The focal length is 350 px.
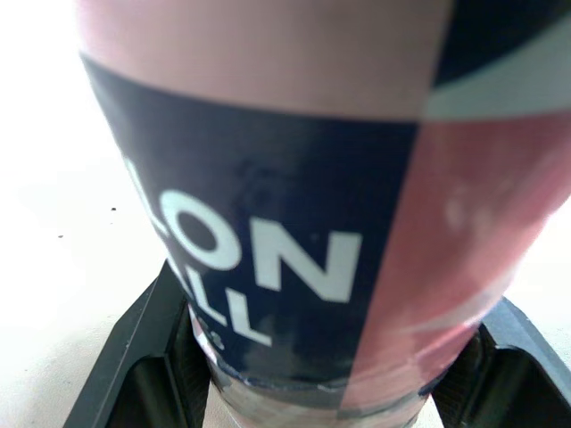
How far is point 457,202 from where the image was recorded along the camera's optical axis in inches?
1.68

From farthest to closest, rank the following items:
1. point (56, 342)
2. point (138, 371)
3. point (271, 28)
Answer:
point (56, 342) → point (138, 371) → point (271, 28)

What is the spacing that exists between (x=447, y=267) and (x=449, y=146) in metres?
0.019

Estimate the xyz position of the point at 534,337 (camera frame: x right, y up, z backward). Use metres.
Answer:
(0.044, -0.022, -0.061)

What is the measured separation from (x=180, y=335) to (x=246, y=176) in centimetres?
3.7

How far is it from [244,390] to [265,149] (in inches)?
1.83

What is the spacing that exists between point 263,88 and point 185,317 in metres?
0.047

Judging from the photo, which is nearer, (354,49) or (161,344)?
(354,49)

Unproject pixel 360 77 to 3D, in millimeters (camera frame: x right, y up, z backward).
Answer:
(7, 13, -34)

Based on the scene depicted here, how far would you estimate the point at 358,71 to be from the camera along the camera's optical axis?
0.112ft

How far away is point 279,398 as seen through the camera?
0.060 metres

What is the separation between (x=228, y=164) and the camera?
0.042 meters

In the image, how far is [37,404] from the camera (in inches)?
3.69

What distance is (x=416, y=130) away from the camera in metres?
0.037

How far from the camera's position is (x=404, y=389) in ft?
0.201

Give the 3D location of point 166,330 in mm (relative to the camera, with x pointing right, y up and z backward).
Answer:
(-21, -21, -62)

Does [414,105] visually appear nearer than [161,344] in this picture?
Yes

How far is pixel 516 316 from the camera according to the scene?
6.4 centimetres

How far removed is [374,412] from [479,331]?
2.4 centimetres

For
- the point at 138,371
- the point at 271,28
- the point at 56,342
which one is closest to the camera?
the point at 271,28

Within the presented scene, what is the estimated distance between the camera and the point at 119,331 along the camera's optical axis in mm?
63

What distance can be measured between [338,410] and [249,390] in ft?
0.053

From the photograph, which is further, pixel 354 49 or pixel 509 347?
pixel 509 347
